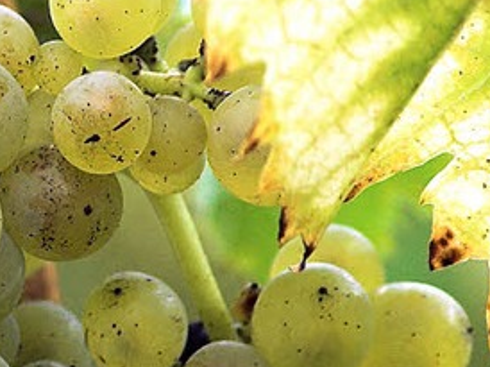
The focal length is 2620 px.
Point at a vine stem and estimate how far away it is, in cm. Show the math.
Position in the image: (194, 264)
Edge pixels: (165, 196), (226, 337)
Apparent span = √((226 − 165)² + (337 − 196)²) = 154 px
Real span ≈ 1.9 cm
Distance = focal length × real span ÷ apparent span = 2620 × 1.9 ÷ 154 = 32.3 cm
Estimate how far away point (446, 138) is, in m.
0.293
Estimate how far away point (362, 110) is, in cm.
27.7
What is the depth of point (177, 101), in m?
0.294
